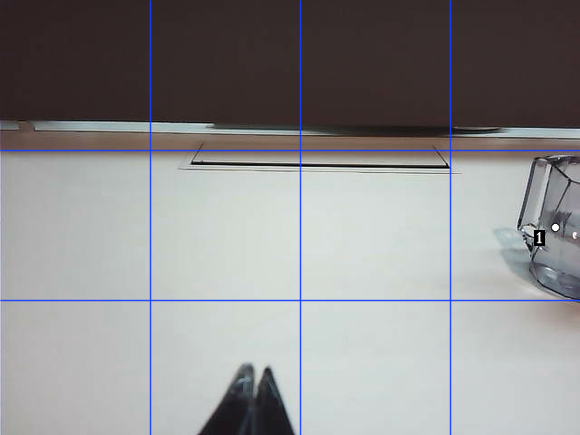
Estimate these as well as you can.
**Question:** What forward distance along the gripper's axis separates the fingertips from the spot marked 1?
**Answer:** 23.1 cm

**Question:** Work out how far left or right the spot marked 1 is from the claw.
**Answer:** right by 21.8 cm

